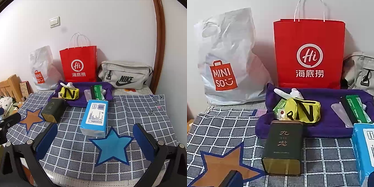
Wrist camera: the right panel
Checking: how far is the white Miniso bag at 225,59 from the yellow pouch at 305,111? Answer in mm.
around 284 millimeters

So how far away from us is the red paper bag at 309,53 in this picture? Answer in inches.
around 21.4 inches

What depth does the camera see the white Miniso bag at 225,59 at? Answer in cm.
around 48.6 centimeters

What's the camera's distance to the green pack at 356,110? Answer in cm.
around 46.7 centimeters

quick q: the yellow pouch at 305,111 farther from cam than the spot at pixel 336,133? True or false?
true

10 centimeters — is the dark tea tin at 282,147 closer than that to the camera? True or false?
false

